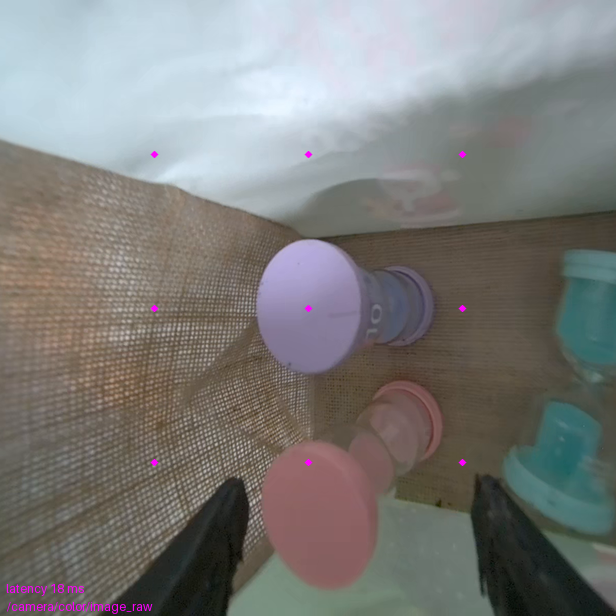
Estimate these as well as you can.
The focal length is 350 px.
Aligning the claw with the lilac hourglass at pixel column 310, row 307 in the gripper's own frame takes 0.016 metres to the left and 0.037 metres up.
